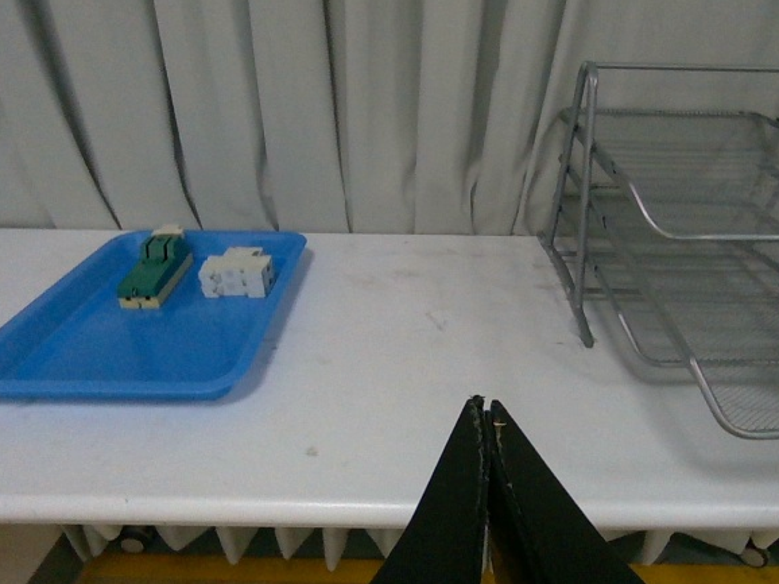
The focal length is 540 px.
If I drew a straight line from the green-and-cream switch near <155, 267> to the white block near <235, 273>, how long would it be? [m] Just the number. 0.103
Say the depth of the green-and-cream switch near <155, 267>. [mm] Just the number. 643
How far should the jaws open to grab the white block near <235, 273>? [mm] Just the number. 85
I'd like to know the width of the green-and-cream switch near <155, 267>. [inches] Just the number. 2.2
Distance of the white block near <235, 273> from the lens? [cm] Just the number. 62.8
